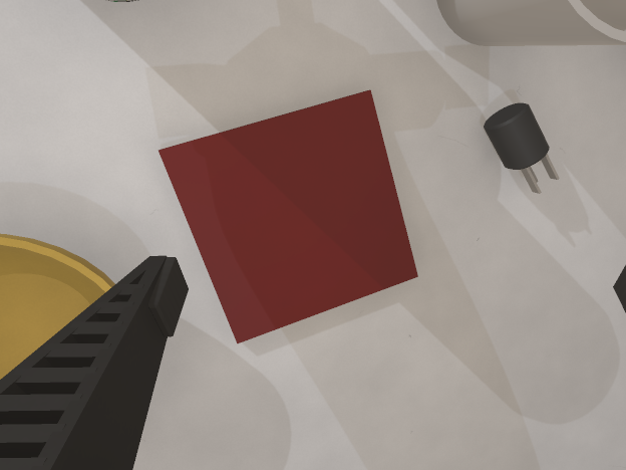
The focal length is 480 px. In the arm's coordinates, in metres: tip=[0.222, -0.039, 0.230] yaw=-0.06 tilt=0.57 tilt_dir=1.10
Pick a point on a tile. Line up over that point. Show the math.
Tile: pixel (294, 213)
Going straight down, the gripper lands at: (316, 188)
Offset right in the picture ≈ -0.011 m
Offset up in the picture ≈ -0.013 m
Picture right, in the arm's axes = (cos(yaw), sin(yaw)) = (cos(-0.06), sin(-0.06)) = (0.998, -0.060)
Picture up, in the arm's axes = (-sin(yaw), cos(yaw)) = (0.060, 0.998)
Move = offset right · picture right + offset up · picture up = -0.011 · (0.998, -0.060) + (-0.013) · (0.060, 0.998) = (-0.012, -0.012) m
Goal = tip + move = (0.222, -0.039) + (-0.012, -0.012) = (0.210, -0.051) m
Length of the move = √((-0.012)² + (-0.012)²) = 0.017 m
Lined up already (within 0.02 m)? 0.017 < 0.02, so yes
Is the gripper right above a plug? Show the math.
Plug: pixel (520, 142)
Going straight down, the gripper lands at: (316, 188)
Offset right in the picture ≈ 0.102 m
Offset up in the picture ≈ 0.022 m
Picture right, in the arm's axes = (cos(yaw), sin(yaw)) = (cos(-0.06), sin(-0.06)) = (0.998, -0.060)
Picture up, in the arm's axes = (-sin(yaw), cos(yaw)) = (0.060, 0.998)
Move = offset right · picture right + offset up · picture up = 0.102 · (0.998, -0.060) + 0.022 · (0.060, 0.998) = (0.103, 0.016) m
Goal = tip + move = (0.222, -0.039) + (0.103, 0.016) = (0.325, -0.023) m
Length of the move = √(0.103² + 0.016²) = 0.104 m
Lined up (within 0.02 m)? 0.104 ≥ 0.02, so no
